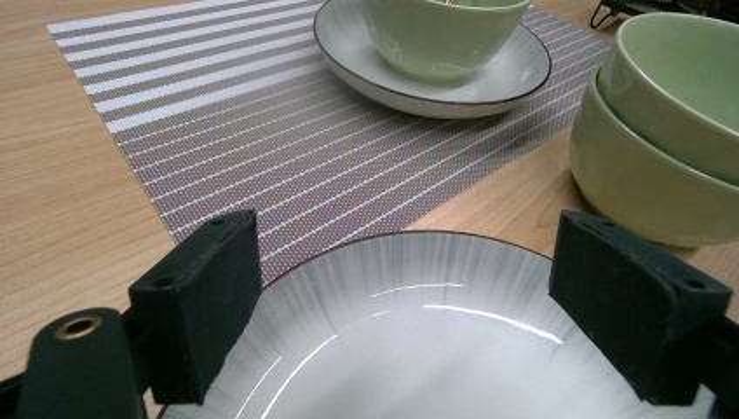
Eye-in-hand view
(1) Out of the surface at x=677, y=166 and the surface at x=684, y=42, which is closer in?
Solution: The surface at x=677, y=166.
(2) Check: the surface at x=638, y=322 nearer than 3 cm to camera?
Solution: No.
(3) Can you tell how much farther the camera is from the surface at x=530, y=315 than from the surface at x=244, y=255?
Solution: Roughly 6.7 cm.
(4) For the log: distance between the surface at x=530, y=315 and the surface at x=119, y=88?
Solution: Roughly 28.0 cm.
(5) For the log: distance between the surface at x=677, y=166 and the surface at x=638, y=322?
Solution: Roughly 12.9 cm.
